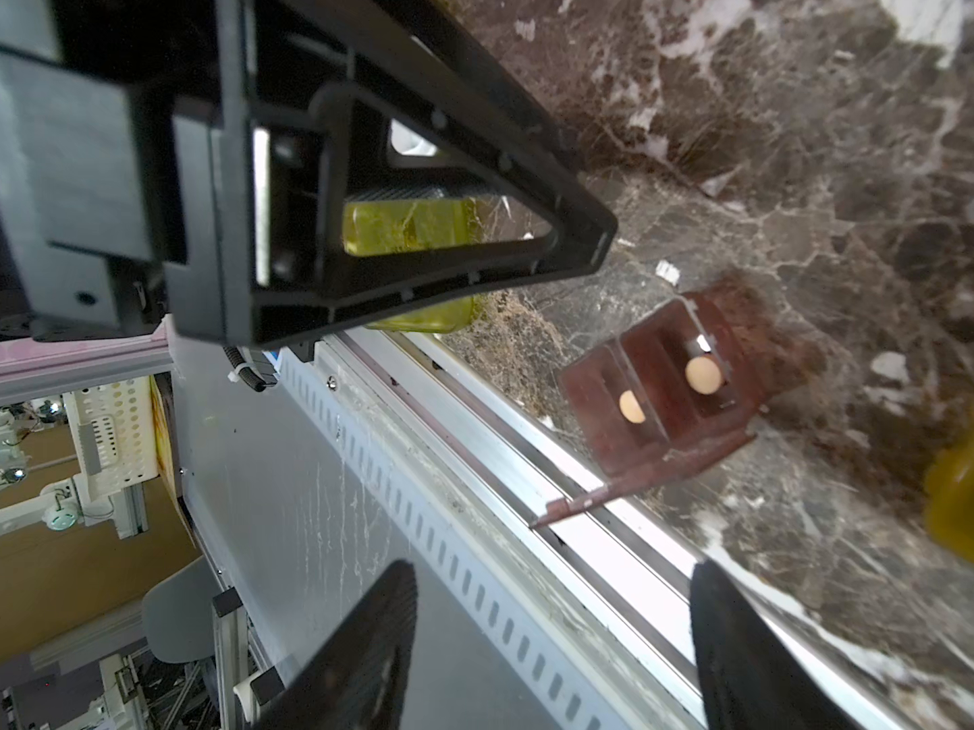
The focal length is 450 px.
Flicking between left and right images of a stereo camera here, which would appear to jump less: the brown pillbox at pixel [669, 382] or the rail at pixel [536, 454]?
the rail
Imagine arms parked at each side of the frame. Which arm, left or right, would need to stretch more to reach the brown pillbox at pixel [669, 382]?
left
